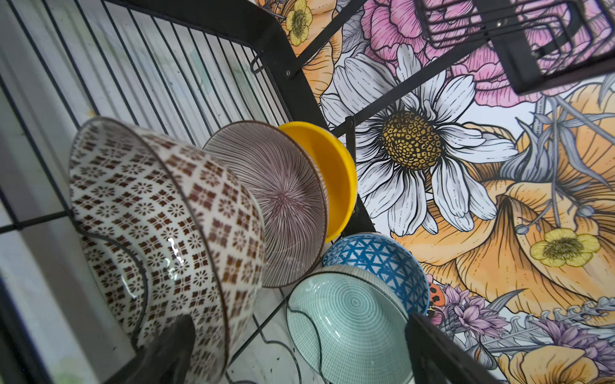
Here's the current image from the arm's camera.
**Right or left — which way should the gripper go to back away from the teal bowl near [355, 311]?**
left

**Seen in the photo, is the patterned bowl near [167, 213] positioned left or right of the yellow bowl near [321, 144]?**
left

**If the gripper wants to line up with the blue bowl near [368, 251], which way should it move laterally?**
right

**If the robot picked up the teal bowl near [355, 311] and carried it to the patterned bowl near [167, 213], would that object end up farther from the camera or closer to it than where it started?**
closer

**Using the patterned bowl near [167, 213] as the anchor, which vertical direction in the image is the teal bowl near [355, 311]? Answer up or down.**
down

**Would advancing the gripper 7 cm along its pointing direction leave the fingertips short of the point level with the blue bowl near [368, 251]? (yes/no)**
yes

